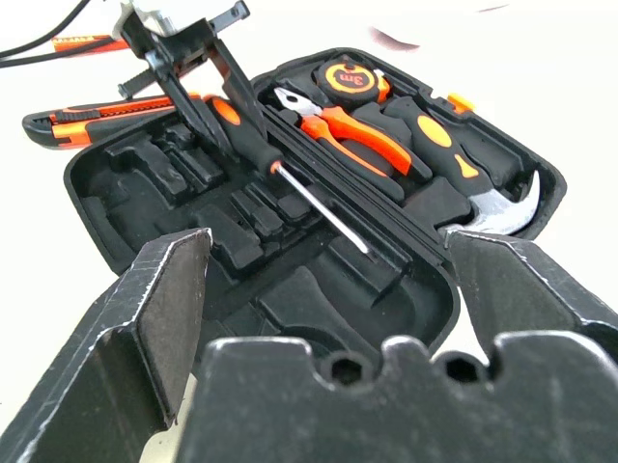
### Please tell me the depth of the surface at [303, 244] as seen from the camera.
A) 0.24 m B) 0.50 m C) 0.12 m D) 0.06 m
A) 0.24 m

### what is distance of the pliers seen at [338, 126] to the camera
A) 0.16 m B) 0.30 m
B) 0.30 m

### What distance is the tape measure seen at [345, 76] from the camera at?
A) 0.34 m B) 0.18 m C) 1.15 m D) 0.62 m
A) 0.34 m

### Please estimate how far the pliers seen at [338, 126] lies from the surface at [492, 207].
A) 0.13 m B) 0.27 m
A) 0.13 m

